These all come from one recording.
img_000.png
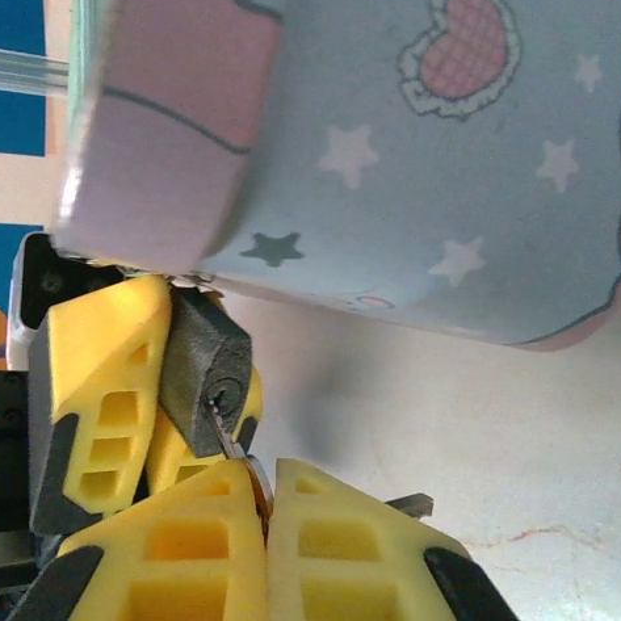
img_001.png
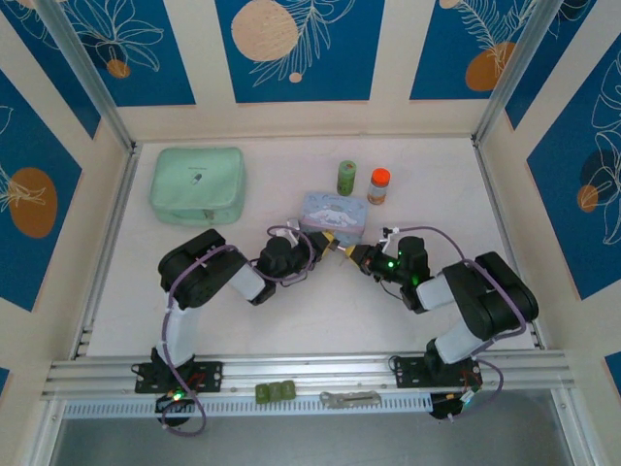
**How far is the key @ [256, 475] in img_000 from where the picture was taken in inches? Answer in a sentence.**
The camera is separated from the key @ [256, 475] in img_000 by 3.3 inches.

